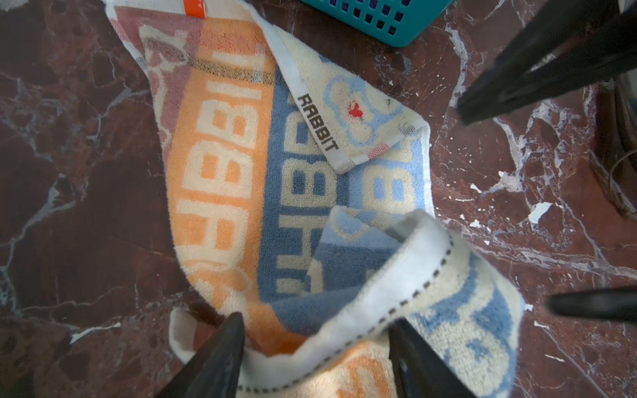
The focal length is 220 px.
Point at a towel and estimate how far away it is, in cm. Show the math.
Location: (295, 155)
Edge pixels: (177, 256), (428, 141)
Size in the image = √((428 - 177)² + (256 - 141)²) = 276 px
Actual size ≈ 19.6 cm
Depth = focal length · actual size / size in the image = 220 · 19.6 / 276 = 15.6 cm
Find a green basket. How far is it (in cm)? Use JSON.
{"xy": [392, 21], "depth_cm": 17.6}
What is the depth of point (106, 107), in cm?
16.4
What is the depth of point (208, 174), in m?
0.148
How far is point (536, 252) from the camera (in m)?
0.180
